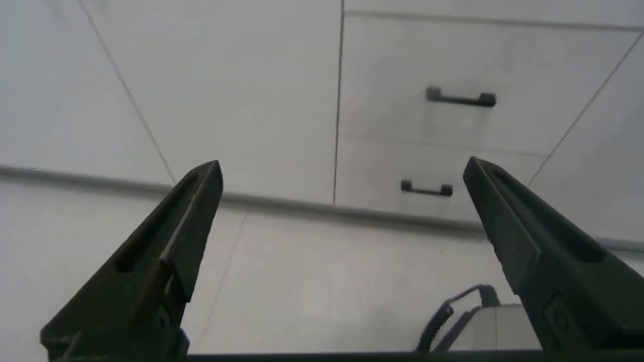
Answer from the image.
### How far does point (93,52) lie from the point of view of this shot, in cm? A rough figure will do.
51

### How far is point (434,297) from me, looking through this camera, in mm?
680

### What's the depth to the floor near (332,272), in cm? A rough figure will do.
71

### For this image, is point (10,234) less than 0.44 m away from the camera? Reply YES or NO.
NO

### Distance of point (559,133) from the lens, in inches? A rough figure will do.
19

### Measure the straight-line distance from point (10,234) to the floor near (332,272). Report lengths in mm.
777

